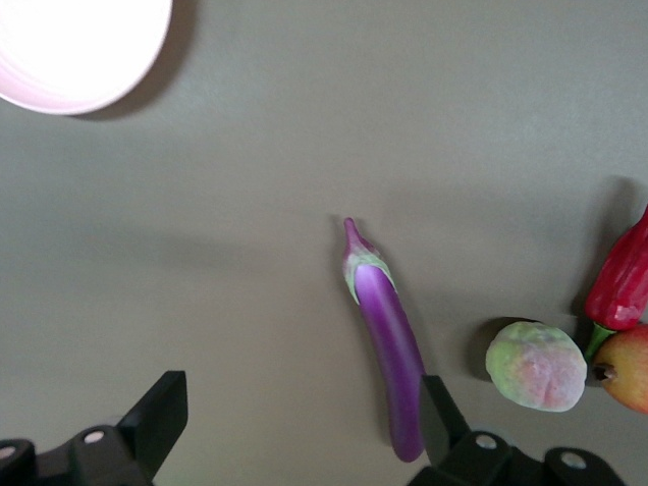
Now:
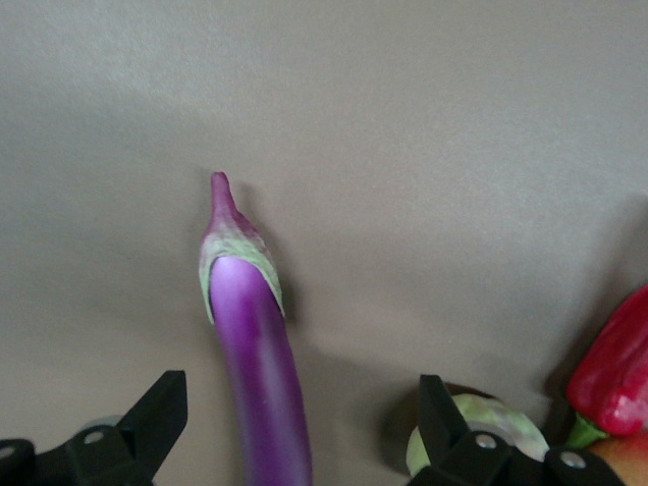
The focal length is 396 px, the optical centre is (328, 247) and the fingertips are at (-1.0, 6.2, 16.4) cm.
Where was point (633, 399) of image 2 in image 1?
[626, 306]
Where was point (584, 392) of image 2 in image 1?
[595, 307]
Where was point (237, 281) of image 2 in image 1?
[370, 278]
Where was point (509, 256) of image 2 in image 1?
[532, 230]
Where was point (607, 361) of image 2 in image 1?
[607, 285]
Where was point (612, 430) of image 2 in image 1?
[616, 327]
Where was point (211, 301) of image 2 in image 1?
[356, 292]
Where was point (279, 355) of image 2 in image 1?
[398, 316]
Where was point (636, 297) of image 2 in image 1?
[622, 240]
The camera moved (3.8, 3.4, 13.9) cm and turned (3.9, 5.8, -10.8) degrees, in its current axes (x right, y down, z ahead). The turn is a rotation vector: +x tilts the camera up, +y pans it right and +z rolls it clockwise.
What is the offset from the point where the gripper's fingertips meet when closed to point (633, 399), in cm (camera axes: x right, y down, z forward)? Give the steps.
In image 1: (626, 306)
Lens distortion: small
Corrected for the turn = (626, 306) rotated by (-3.9, -5.8, 10.8) degrees = (554, 378)
Shift in x = 554 - 633 = -79 px
Pixels from centre = 554 - 328 = 226 px
Depth = (focal length * move right - pixels from centre * move ahead) / shift = (396 * 3.8 - 226 * 13.9) / (-79) = (1504.8 - 3141.4) / (-79) = -1636.6 / (-79) = 20.7 cm
Right of the camera ≈ 16.1 cm
Down from the camera ≈ 8.1 cm
Offset = (right, down, depth) - fingertips = (16.1, 8.1, 20.7) - (-1.0, 6.2, 16.4) = (17.1, 1.9, 4.3) cm
Between the fingers? no
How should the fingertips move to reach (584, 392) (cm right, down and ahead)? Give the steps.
In image 1: (595, 307)
Lens distortion: small
Corrected for the turn = (595, 307) rotated by (-3.9, -5.8, 10.8) degrees = (527, 374)
Shift in x = 527 - 584 = -57 px
Pixels from centre = 527 - 328 = 199 px
Depth = (focal length * move right - pixels from centre * move ahead) / shift = (396 * 3.8 - 199 * 13.9) / (-57) = (1504.8 - 2766.1) / (-57) = -1261.3 / (-57) = 22.1 cm
Right of the camera ≈ 14.5 cm
Down from the camera ≈ 8.2 cm
Offset = (right, down, depth) - fingertips = (14.5, 8.2, 22.1) - (-1.0, 6.2, 16.4) = (15.5, 2.0, 5.7) cm
Between the fingers? no
